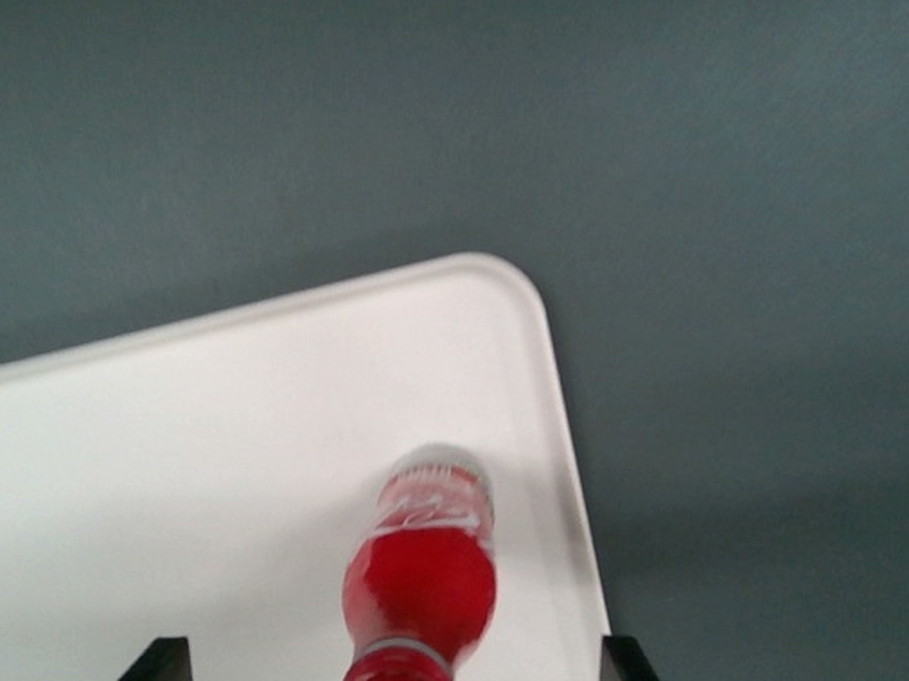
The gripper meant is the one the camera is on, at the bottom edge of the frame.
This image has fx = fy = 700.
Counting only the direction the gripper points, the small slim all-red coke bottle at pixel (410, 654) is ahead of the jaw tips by 0.019 m.
